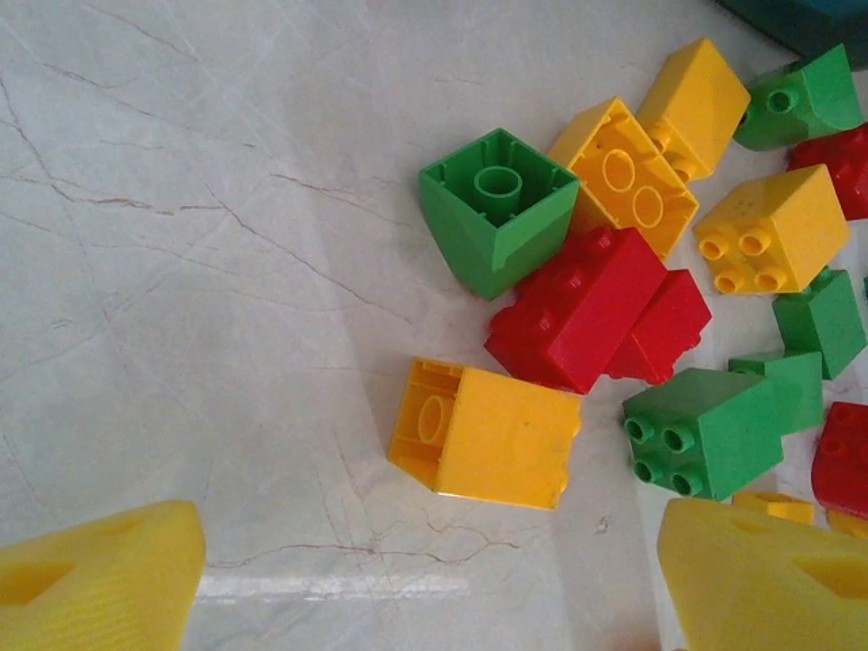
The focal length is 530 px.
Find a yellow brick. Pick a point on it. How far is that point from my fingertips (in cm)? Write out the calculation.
Where the fingertips would meet: at (430, 528), depth ≈ 9.3 cm
Yellow brick: at (766, 240), depth ≈ 18.3 cm
Ahead = object depth − fingertip depth = 18.3 − 9.3 = 9.0 cm
Right of the fingertips ≈ 11.8 cm
Down from the fingertips ≈ -6.5 cm
Total distance = √(ahead² + right² + down²) = √(9.0² + 11.8² + (-6.5)²) = 16.2 cm
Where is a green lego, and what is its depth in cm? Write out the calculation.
Pixel: (498, 202)
Opposite edges: (439, 244), (570, 173)
Span in pixels = √((570 − 439)² + (244 − 173)²) = 149 px
Actual span ≈ 4.1 cm
Depth = focal length × actual span ÷ span in pixels = 530 × 4.1 ÷ 149 = 14.6 cm
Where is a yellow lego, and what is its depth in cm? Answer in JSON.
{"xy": [480, 434], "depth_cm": 13.1}
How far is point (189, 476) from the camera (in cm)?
13.2
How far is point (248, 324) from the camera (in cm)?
13.7
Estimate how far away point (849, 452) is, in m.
0.24
